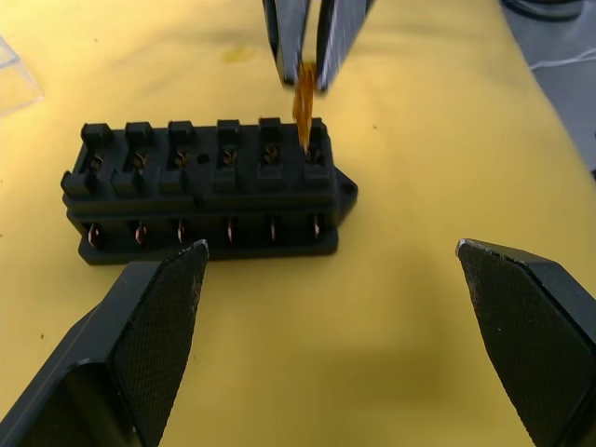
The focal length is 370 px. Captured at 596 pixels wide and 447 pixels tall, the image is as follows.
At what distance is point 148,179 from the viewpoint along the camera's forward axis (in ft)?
0.411

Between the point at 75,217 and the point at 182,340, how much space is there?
0.229 ft

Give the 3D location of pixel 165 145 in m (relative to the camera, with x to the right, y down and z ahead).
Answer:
(-0.049, -0.028, 0.134)

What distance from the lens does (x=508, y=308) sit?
78mm

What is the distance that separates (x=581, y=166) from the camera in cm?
17.6

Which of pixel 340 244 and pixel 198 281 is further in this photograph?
pixel 340 244

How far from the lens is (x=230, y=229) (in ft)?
0.424

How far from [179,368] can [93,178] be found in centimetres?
7.6

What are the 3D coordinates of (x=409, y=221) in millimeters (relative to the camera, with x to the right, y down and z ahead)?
(45, -1, 148)

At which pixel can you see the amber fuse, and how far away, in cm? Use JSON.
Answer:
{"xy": [304, 108], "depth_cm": 9.7}

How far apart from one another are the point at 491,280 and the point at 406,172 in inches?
3.36

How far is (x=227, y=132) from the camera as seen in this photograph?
0.439 feet

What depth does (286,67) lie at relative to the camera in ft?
0.275

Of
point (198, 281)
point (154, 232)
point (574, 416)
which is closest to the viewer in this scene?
point (574, 416)

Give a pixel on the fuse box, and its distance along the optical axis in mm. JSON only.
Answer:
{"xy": [200, 186], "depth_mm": 123}

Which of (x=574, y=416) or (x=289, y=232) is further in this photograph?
(x=289, y=232)

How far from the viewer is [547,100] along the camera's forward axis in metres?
0.205

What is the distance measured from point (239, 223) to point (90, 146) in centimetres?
6.2

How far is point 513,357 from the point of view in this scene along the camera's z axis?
0.076 meters
